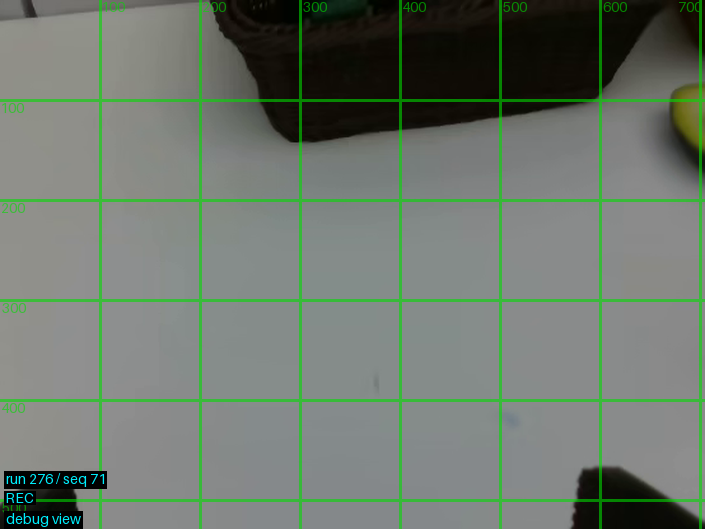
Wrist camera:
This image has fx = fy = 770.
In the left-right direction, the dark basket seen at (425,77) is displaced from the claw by 8cm right.
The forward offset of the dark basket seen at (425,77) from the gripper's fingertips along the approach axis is 41cm.
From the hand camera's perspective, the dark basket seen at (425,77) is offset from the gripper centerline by 2cm up.
